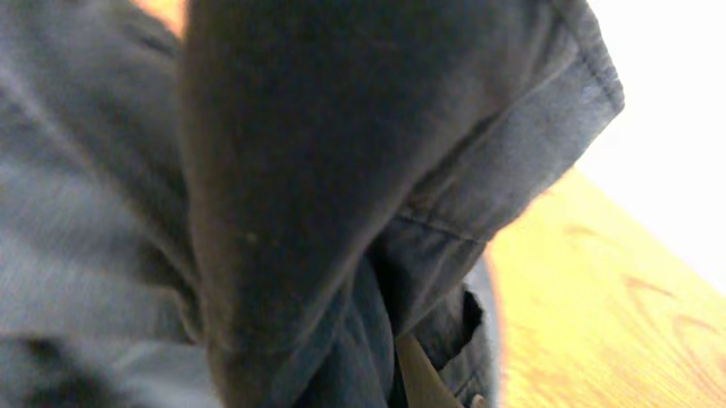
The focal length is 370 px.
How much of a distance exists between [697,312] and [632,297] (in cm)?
13.8

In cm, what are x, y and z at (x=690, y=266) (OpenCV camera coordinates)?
(46.1, 8.8, 51.9)

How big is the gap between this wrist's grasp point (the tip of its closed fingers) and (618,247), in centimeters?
49.9

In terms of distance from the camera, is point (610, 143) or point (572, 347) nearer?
point (572, 347)

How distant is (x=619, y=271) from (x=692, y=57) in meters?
0.25

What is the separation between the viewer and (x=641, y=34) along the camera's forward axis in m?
0.34

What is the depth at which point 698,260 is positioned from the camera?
1.654 feet

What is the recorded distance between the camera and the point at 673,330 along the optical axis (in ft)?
1.55

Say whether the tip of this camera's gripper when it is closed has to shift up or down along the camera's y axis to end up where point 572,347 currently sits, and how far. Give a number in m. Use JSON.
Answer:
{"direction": "down", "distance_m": 0.119}

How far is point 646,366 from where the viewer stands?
431mm

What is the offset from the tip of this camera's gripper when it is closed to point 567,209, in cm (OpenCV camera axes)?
(24.9, -2.9, 35.6)

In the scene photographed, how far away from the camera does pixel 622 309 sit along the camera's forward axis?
1.447 ft

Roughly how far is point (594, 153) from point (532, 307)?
0.21 meters

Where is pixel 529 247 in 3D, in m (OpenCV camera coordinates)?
(0.180, 0.047, 0.405)

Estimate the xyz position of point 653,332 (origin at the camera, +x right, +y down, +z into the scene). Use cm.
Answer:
(35.9, 15.9, 45.4)

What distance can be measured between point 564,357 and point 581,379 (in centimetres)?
3.0

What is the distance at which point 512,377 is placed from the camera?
348mm

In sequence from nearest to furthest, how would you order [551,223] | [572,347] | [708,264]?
[572,347]
[551,223]
[708,264]

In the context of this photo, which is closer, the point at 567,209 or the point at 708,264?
the point at 567,209

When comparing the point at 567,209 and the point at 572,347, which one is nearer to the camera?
the point at 572,347

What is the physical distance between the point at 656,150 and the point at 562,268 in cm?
17.0

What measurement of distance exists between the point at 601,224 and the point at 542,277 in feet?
0.46

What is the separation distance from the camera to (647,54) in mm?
347

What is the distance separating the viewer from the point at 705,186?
418 millimetres

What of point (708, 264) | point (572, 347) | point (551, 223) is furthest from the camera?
point (708, 264)

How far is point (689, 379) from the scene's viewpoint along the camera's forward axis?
45.7 cm
